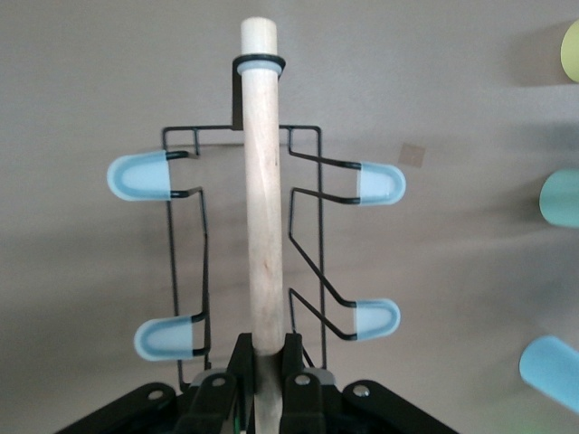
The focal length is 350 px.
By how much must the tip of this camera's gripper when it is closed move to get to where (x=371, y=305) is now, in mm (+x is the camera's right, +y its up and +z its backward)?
(50, 20, -12)

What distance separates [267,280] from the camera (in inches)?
5.48

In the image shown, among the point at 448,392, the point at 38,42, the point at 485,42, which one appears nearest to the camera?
the point at 38,42

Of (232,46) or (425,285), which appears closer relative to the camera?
(232,46)

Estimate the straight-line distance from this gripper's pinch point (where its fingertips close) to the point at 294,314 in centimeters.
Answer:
25.3

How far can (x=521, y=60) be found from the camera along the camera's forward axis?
40.9cm

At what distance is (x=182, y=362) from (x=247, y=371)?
30.6cm

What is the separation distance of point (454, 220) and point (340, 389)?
0.841ft

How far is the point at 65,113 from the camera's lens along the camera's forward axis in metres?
0.329

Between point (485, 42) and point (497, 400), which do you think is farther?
point (497, 400)

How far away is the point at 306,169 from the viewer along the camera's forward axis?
38.4 centimetres

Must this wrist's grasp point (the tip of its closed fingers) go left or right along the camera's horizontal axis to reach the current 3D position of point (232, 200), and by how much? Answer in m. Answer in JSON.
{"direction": "left", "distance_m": 0.054}

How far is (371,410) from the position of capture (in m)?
0.100

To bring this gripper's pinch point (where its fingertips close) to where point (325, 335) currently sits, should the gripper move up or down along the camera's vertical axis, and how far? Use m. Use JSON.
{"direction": "down", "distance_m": 0.078}

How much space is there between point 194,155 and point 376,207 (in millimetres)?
210

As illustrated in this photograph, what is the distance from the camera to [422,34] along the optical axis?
381mm

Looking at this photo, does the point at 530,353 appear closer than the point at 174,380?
No

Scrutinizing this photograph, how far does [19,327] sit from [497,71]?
593 millimetres

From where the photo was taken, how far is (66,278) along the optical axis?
357 millimetres

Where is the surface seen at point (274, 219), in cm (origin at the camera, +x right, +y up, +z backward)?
(-0.7, 0.1, -13.7)

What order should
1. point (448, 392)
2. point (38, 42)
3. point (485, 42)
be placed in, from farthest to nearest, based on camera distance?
point (448, 392) → point (485, 42) → point (38, 42)

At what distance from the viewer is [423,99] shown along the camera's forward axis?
39.5 centimetres

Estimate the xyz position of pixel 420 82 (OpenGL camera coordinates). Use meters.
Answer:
(0.143, 0.155, -0.390)

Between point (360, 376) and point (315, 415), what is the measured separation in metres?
0.393

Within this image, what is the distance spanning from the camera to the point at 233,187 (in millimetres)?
373

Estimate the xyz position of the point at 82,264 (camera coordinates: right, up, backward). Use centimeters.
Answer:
(-21.5, -4.5, -35.7)

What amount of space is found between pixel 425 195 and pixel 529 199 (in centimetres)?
14.9
